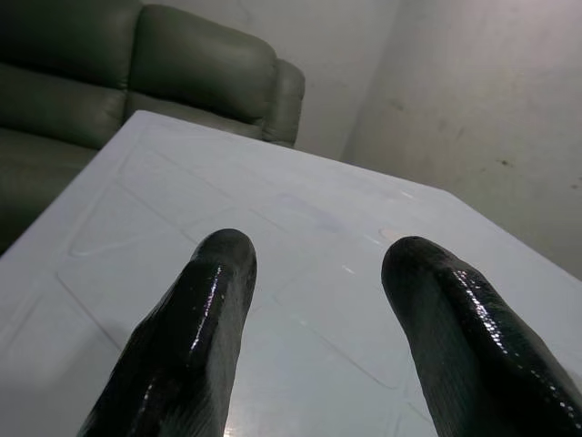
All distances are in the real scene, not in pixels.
Q: Measure the spot at column 311, row 162 to the spot at column 559, row 208, straight line. A rough figure will do. Don't use digits.
A: Twenty-four inches
Q: Measure the spot at column 307, row 256 to the spot at column 66, row 352, straight line. A rough figure will do. Don't use digits.
A: Nine inches
Q: Measure the spot at column 172, row 198 to the spot at column 235, row 342, straight line. A rough figure will do. Don't use digits.
A: Thirteen inches
Q: how much further back is the spot at column 300, row 207 compared to the spot at column 307, row 256
A rough figure will do. Don't use digits.
A: Five inches
Q: How far into the scene is the spot at column 235, row 342, counting from the camera? A rough figure will do. Don't use digits.
A: Three inches
Q: the depth at the spot at column 66, row 352? A rough figure will do. Don't use digits.
A: Seven inches
Q: hey which is further back, the spot at column 172, row 198 or the spot at column 311, row 162
A: The spot at column 311, row 162
Q: I want to know how far the spot at column 559, row 208 is from the camera. A rough figure will do. Don't use digits.
A: Thirty-four inches
